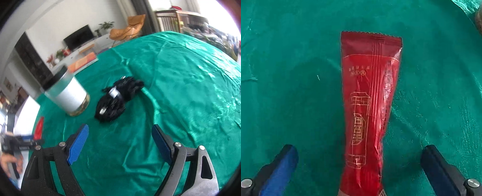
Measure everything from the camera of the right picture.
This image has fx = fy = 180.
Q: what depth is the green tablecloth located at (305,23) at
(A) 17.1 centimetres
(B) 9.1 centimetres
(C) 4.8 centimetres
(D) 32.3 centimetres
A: (A) 17.1 centimetres
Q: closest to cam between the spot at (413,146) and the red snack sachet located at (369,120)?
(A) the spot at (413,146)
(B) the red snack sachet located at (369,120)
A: (B) the red snack sachet located at (369,120)
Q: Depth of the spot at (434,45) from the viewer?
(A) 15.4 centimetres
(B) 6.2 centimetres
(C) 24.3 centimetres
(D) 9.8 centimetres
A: (A) 15.4 centimetres
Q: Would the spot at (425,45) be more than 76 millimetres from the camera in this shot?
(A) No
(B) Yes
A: (B) Yes
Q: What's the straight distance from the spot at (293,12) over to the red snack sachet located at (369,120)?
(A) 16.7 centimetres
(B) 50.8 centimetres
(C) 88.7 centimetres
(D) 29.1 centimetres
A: (A) 16.7 centimetres
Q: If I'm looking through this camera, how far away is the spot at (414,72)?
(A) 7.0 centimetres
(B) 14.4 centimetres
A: (B) 14.4 centimetres
